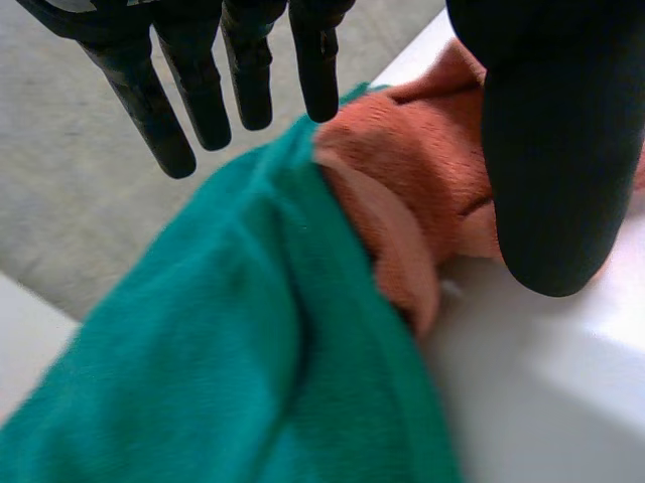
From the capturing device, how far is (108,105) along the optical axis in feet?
1.48

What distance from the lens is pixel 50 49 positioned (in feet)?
1.39

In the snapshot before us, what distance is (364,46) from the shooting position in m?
0.56

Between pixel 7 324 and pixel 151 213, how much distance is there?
0.19 metres

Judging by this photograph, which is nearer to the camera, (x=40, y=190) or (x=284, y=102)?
(x=40, y=190)

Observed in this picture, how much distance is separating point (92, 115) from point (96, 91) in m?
0.03

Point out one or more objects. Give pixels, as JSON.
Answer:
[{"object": "orange cloth", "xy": [423, 171]}, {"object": "green cloth", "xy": [253, 351]}]

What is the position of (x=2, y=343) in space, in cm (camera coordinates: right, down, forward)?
(-27.6, 8.5, 33.7)

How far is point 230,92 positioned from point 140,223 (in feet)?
0.66

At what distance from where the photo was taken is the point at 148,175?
0.48 meters

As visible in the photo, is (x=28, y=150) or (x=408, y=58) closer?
(x=28, y=150)

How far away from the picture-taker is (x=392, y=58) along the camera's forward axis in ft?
1.90

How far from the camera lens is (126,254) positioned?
48.6 centimetres

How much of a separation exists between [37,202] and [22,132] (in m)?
0.08

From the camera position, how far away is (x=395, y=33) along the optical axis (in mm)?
577

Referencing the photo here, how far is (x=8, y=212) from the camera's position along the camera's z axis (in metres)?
0.43

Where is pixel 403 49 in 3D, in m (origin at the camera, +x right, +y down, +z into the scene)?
(0.119, -0.290, 0.583)
